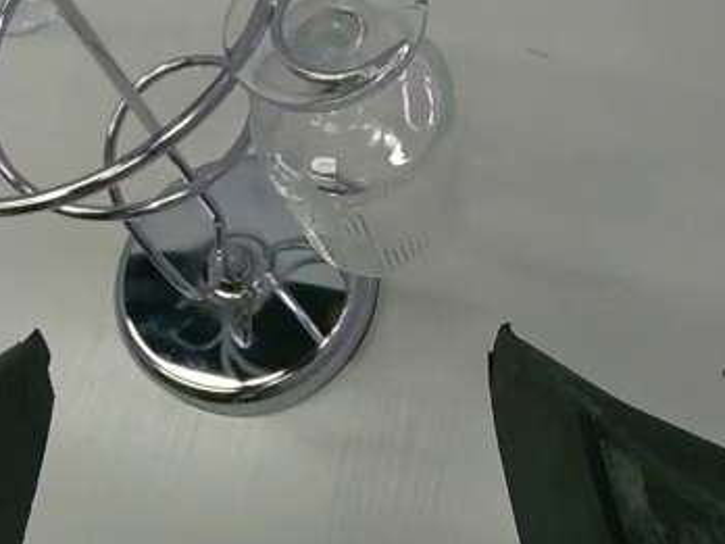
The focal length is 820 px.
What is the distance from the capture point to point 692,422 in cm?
39.7

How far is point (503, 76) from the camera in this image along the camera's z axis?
47.4 cm

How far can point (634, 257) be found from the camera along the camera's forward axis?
1.403 ft

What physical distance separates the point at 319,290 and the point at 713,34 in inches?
10.26

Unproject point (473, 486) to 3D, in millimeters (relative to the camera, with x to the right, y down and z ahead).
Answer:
(53, 104, 403)

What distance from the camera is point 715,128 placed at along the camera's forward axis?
44.4 centimetres

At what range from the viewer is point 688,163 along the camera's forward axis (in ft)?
1.44

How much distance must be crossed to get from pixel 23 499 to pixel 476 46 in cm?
40.8

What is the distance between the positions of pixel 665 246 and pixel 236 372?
0.751ft

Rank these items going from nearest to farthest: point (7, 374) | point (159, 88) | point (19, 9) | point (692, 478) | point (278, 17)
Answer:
point (692, 478)
point (7, 374)
point (278, 17)
point (159, 88)
point (19, 9)

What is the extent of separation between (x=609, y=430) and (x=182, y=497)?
358mm

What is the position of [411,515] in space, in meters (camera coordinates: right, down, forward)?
(0.023, 0.118, 0.402)

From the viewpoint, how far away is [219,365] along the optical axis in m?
0.42

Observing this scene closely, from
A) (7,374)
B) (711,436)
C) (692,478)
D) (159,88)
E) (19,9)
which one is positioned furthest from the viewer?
(19,9)

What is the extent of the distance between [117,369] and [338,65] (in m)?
0.29

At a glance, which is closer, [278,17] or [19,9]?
[278,17]

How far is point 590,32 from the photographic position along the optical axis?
47.4 cm

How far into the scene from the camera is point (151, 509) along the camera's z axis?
16.64 inches

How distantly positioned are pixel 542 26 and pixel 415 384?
223 mm

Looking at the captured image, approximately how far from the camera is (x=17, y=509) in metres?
0.13

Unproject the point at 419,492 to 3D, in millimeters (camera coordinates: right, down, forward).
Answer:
(27, 108, 405)

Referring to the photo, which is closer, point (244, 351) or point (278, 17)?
point (278, 17)

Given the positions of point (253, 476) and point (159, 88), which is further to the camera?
point (159, 88)
